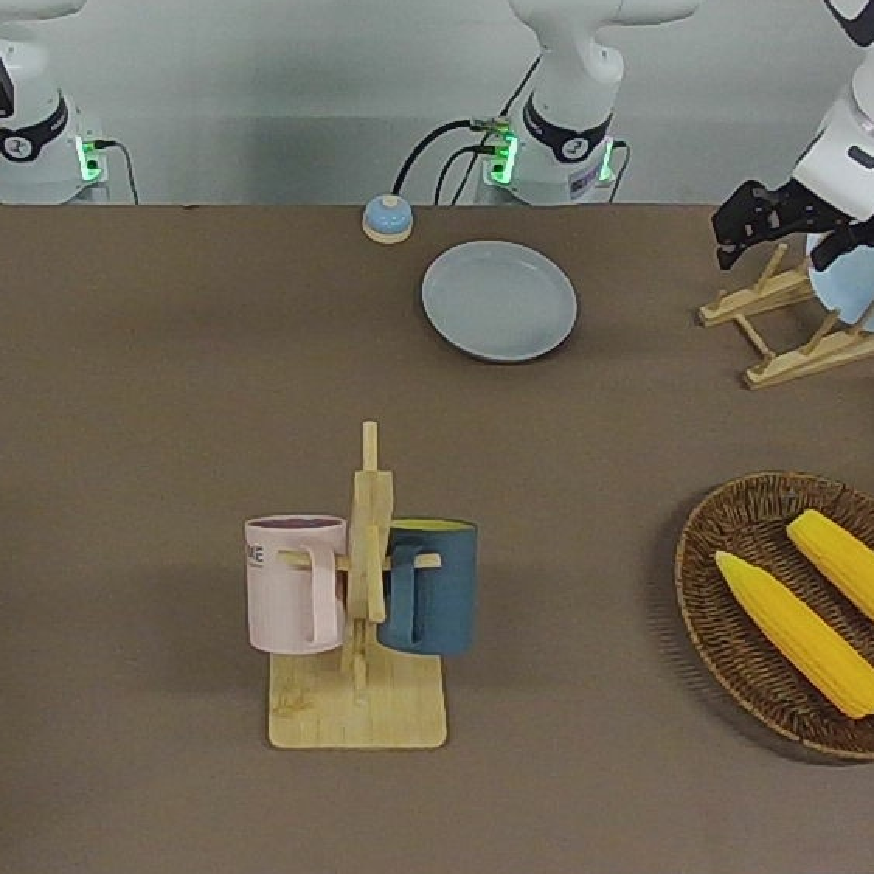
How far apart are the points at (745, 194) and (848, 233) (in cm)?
10.3
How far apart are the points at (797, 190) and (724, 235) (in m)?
0.068
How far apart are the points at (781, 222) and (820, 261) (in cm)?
10.1
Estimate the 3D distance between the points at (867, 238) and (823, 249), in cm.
3.8
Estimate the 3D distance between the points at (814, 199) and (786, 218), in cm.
4.1
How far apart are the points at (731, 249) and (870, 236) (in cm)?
11.7
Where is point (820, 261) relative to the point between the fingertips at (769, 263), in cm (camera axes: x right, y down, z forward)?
4.5, -0.1, -0.7
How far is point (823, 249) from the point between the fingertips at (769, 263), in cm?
4.7
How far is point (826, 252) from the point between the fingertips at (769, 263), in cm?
4.8
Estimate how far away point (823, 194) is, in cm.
70.1
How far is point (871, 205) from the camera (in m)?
0.684
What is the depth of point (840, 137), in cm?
69.8
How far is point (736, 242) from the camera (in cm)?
84.4
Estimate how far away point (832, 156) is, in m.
0.695
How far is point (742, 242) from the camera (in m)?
0.838
